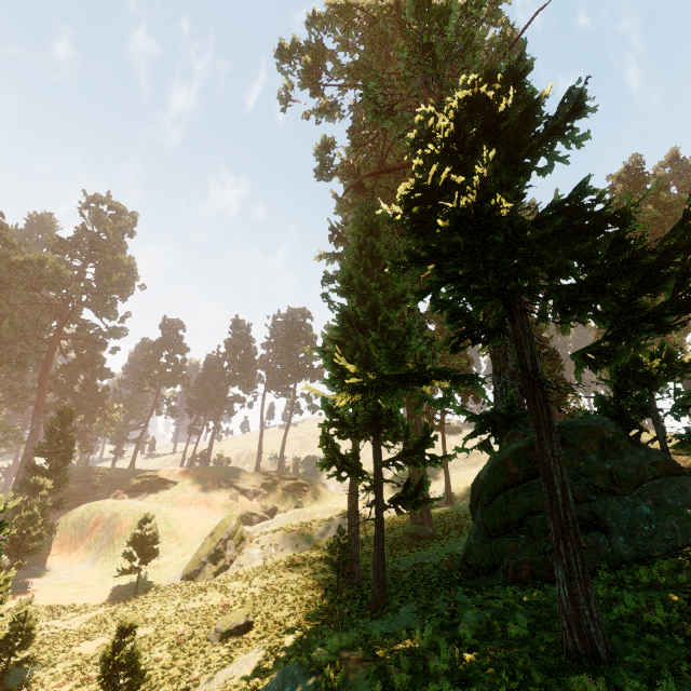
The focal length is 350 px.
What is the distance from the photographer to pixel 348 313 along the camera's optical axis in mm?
19672

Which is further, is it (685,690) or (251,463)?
(251,463)

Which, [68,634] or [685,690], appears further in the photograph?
[68,634]

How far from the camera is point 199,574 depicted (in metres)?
28.0

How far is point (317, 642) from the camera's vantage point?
1384 cm

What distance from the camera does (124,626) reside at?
1300cm

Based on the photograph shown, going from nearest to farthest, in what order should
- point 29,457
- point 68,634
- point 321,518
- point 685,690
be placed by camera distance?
point 685,690, point 68,634, point 321,518, point 29,457

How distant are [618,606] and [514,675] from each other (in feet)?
10.1

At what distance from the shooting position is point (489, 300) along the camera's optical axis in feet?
28.2

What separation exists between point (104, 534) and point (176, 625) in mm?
27840

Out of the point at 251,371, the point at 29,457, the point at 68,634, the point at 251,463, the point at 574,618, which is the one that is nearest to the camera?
the point at 574,618

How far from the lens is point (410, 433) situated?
1703 centimetres

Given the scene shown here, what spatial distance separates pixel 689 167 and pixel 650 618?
196ft

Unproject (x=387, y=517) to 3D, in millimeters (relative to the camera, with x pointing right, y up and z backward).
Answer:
(4245, -17585, -35281)

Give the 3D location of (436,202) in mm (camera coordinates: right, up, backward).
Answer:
(1863, 2921, -7055)

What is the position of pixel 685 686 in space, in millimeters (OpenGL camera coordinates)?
(5329, -5346, -5422)

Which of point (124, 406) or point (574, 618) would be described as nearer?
point (574, 618)

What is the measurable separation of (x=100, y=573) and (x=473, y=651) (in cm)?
4126

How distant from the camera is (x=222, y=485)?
183 ft

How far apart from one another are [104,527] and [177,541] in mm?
9396

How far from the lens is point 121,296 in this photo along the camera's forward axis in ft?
206

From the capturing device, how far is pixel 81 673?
15922mm

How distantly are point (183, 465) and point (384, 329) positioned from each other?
69.3 metres
